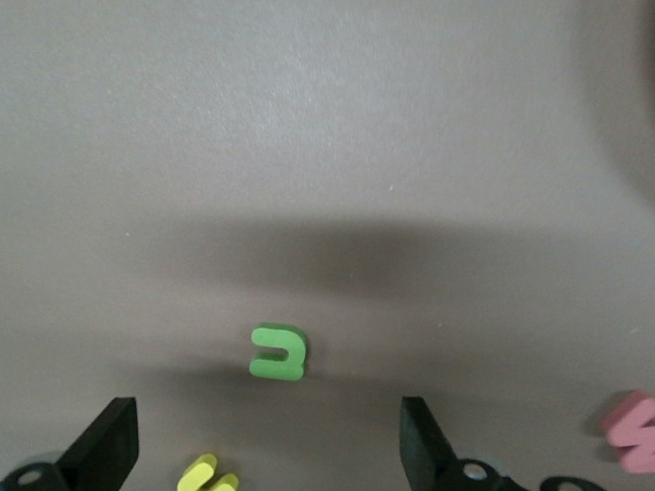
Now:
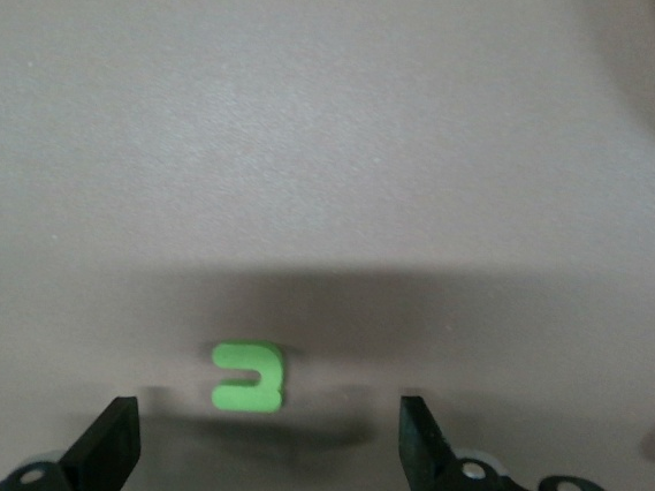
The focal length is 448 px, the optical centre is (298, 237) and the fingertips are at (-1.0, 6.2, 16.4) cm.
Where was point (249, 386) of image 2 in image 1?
[279, 360]
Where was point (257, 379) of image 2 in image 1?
[285, 355]
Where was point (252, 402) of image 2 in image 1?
[280, 373]
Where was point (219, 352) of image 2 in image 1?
[256, 333]
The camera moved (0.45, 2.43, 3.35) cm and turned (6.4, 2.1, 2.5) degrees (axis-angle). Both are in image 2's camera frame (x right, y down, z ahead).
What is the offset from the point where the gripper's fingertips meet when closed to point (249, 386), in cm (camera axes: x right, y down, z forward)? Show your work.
Match in image 1: (279, 360)
Lens distortion: small
With the camera's turn undone = (279, 360) rotated by (-6.4, -2.1, -2.5) degrees = (268, 417)
Shift in y = 417 - 386 = 31 px
Pixels from centre = 417 - 237 = 180 px
Depth = (focal length · move down - pixels from centre · move ahead) / shift = (448 · 2.43 - 180 · 3.35) / 31 = (1088.64 - 603) / 31 = 485.64 / 31 = 15.7 cm
Right of the camera = (x - centre x) · depth / focal length = (249 - 298) · 15.7 / 448 = -1.7 cm
Down from the camera = (y - centre y) · depth / focal length = (386 - 237) · 15.7 / 448 = 5.2 cm
From the fingertips = (right, down, depth) - fingertips = (-1.7, 5.2, 15.7) - (-1.0, 6.2, 16.4) = (-0.7, -1.0, -0.7) cm
Would the fingertips close on that exact spot? maybe
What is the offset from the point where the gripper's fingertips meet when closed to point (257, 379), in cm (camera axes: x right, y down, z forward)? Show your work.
Match in image 1: (285, 355)
Lens distortion: small
With the camera's turn undone = (285, 355) rotated by (-6.4, -2.1, -2.5) degrees = (274, 411)
Shift in y = 411 - 379 = 32 px
Pixels from centre = 411 - 237 = 174 px
Depth = (focal length · move down - pixels from centre · move ahead) / shift = (448 · 2.43 - 174 · 3.35) / 32 = (1088.64 - 582.9) / 32 = 505.74 / 32 = 15.8 cm
Right of the camera = (x - centre x) · depth / focal length = (257 - 298) · 15.8 / 448 = -1.4 cm
Down from the camera = (y - centre y) · depth / focal length = (379 - 237) · 15.8 / 448 = 5.0 cm
From the fingertips = (right, down, depth) - fingertips = (-1.4, 5.0, 15.8) - (-1.0, 6.2, 16.4) = (-0.4, -1.2, -0.6) cm
Would the fingertips close on that exact spot? maybe
